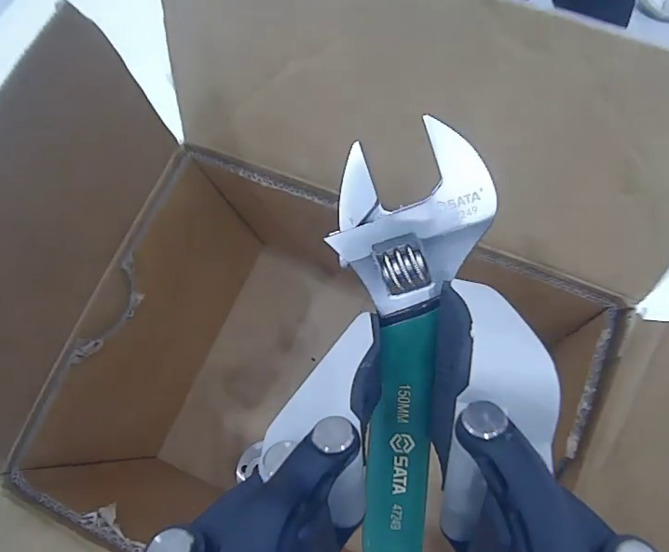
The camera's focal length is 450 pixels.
From the lens, the adjustable wrench located at [412, 238] is about 124 mm away.
The depth of the spot at pixel [568, 44] is 175 mm.
The spot at pixel [79, 375] sits 301 mm from the camera.
Relative to the camera, the spot at pixel [222, 62] is deeper than the spot at pixel [453, 103] by 55 mm.
The adjustable wrench located at [412, 238] lies at a distance from the spot at pixel [568, 44] of about 123 mm.
The spot at pixel [343, 142] has a depth from the camera of 249 mm.
